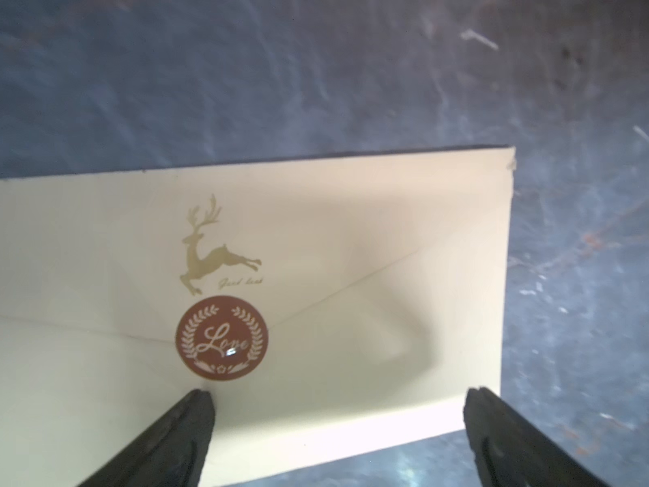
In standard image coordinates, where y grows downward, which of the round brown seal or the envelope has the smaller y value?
the envelope
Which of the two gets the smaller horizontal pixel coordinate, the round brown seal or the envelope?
the round brown seal
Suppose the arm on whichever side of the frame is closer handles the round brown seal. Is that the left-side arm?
yes
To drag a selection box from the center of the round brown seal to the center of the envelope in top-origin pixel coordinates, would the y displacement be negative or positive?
negative
